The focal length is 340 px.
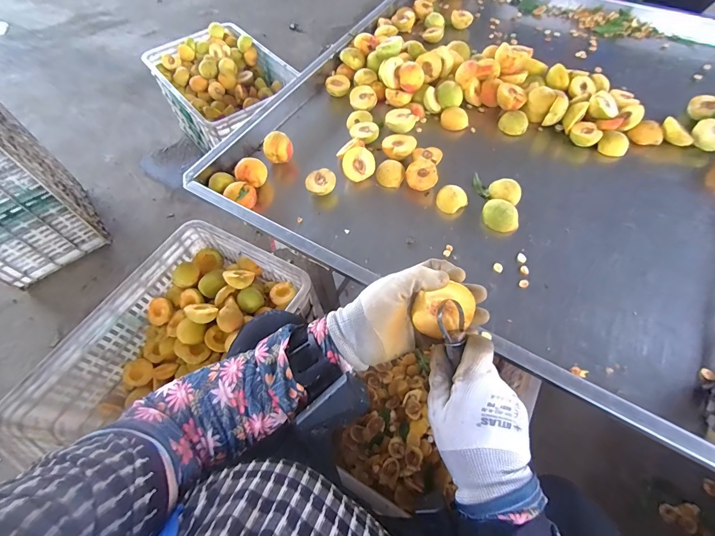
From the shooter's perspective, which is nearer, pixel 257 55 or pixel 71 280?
pixel 71 280

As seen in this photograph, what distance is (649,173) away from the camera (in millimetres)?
673

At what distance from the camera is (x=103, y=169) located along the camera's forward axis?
1.289 metres

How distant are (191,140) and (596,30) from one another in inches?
54.02

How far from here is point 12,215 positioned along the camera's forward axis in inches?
33.58

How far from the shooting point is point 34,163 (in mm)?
863

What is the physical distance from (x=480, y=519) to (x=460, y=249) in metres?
0.403

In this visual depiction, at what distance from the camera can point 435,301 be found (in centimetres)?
33.5

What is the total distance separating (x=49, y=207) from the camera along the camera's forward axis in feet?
2.946

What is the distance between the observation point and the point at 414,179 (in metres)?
0.648

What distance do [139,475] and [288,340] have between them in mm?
148

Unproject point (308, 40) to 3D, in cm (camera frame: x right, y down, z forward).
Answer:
(-25.5, -118.1, 175.8)

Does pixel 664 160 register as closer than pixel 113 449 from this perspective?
No

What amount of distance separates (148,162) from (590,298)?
1446 mm

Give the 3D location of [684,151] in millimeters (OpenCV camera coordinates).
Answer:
(671, -239, 694)

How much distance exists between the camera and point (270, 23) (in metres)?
1.845

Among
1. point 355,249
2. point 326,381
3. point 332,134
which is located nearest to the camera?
point 326,381

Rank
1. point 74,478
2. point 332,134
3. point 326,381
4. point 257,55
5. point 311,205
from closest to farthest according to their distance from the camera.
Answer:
point 74,478 < point 326,381 < point 311,205 < point 332,134 < point 257,55

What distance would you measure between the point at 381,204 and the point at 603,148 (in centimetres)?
47.0

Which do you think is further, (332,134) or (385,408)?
(332,134)

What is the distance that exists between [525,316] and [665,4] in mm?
1179

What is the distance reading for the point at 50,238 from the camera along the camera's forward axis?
95.8 cm

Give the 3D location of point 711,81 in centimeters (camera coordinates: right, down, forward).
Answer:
(83.9, -44.3, 80.2)
